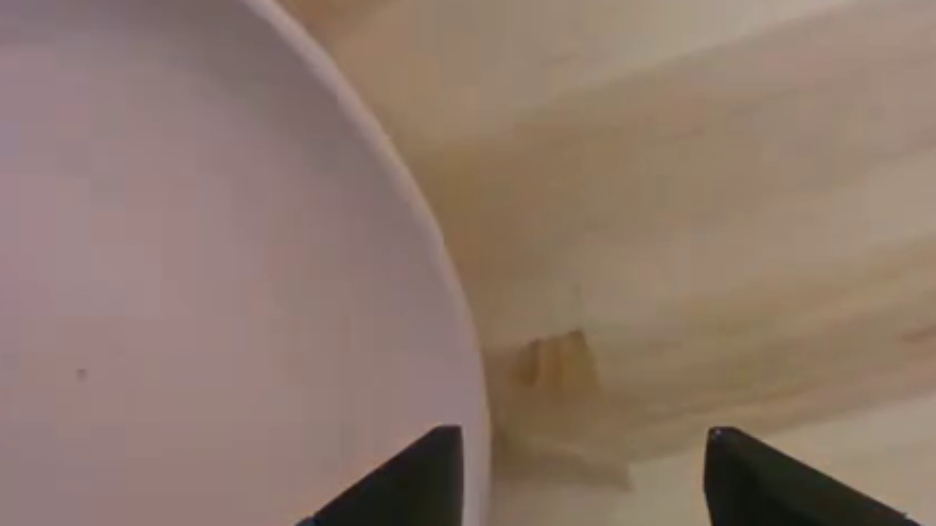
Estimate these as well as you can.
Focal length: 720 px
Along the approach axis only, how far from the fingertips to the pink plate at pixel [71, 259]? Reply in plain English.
0.044 m from the fingertips.
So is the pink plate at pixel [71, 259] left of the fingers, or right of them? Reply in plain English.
The answer is left.
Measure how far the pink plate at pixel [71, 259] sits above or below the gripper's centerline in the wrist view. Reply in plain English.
Offset is 0.020 m up.
